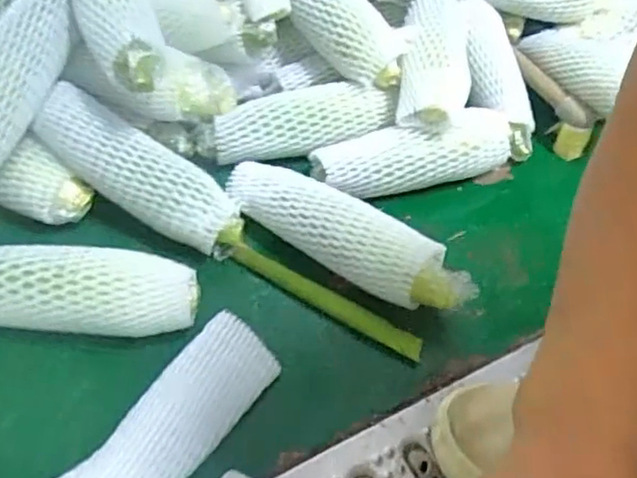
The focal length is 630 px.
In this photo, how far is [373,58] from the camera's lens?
25.49 inches

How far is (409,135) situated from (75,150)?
319 millimetres

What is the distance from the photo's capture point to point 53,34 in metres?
0.573

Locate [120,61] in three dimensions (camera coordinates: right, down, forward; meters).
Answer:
(-0.165, -0.148, 0.529)

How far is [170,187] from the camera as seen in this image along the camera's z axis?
1.853 feet

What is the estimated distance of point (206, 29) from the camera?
2.093ft

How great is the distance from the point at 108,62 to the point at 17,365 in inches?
10.23

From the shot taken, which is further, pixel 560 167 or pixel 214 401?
pixel 560 167

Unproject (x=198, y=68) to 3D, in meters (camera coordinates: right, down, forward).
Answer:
(-0.118, -0.167, 0.618)

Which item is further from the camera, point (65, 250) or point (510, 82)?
point (510, 82)

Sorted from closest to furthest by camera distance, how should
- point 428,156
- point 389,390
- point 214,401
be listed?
point 214,401, point 389,390, point 428,156

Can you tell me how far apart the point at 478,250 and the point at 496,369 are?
131 mm

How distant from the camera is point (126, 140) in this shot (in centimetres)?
57.6

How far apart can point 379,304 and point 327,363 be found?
0.069 meters

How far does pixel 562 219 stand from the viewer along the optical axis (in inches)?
27.53

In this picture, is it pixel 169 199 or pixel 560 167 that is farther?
pixel 560 167

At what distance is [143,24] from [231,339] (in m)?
0.279

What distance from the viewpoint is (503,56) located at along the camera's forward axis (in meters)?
0.745

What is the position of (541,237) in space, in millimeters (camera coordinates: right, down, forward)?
(237, -1, 671)

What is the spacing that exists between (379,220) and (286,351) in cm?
14.3

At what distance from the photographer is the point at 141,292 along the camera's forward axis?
50.6 centimetres

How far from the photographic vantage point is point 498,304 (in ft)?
1.937

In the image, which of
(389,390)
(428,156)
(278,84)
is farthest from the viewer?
(278,84)
